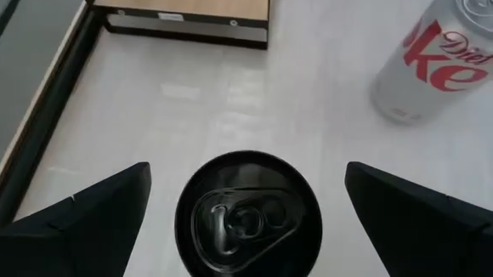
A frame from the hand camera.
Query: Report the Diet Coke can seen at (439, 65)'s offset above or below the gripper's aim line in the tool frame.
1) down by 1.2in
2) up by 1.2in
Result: 2
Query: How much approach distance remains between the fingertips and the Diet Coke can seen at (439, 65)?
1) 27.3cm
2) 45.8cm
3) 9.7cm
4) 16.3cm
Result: 3
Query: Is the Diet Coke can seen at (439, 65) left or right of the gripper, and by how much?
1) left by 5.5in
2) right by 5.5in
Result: 2
